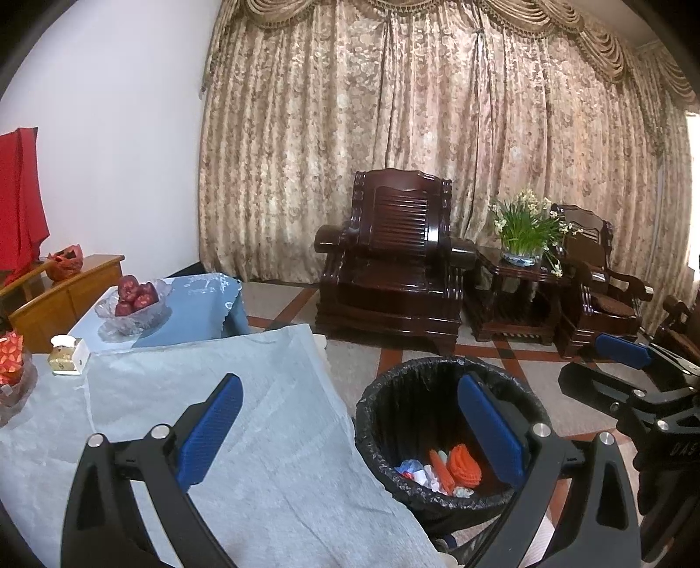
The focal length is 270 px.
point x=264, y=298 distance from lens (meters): 2.015
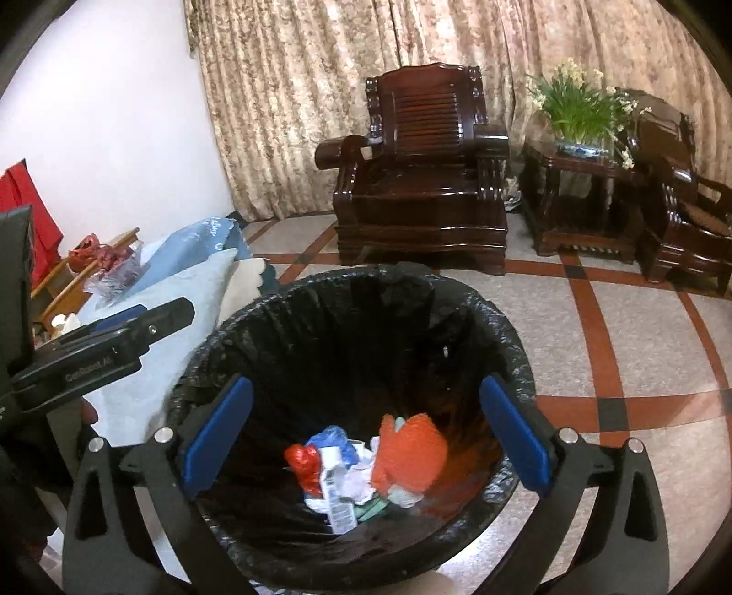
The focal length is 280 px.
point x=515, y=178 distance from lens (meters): 1.436
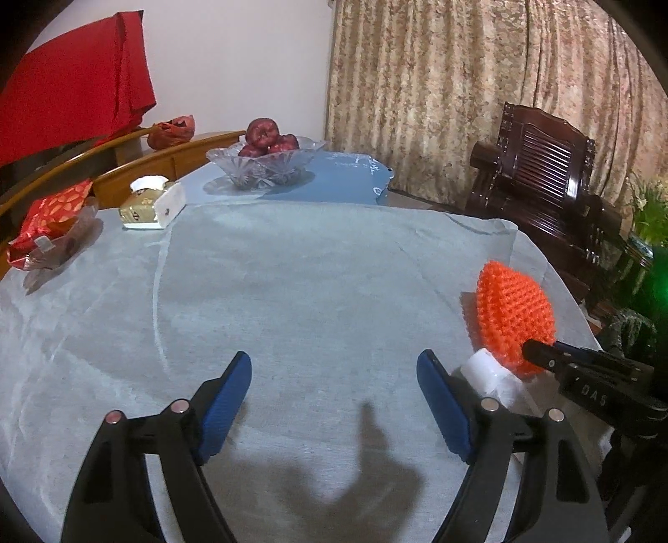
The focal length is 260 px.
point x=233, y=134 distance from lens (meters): 1.079
